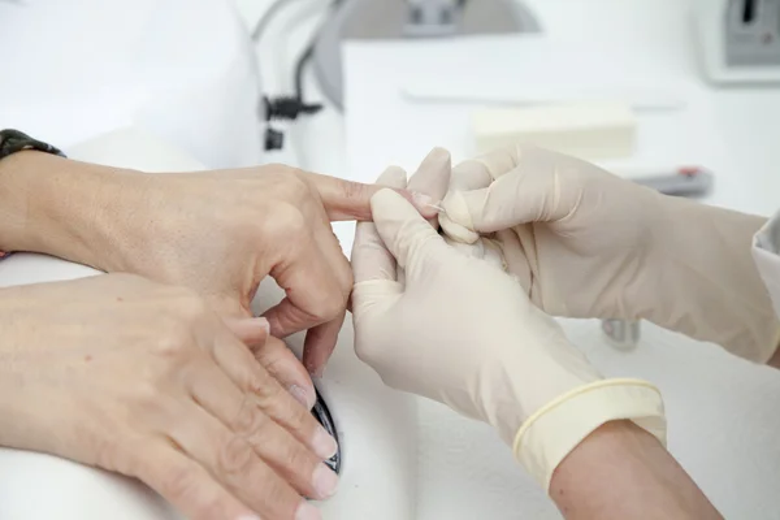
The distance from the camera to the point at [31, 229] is 725 millimeters.
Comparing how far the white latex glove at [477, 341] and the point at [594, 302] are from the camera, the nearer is the white latex glove at [477, 341].
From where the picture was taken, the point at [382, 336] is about 700 millimeters away.
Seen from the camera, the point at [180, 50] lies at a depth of 869 millimeters.
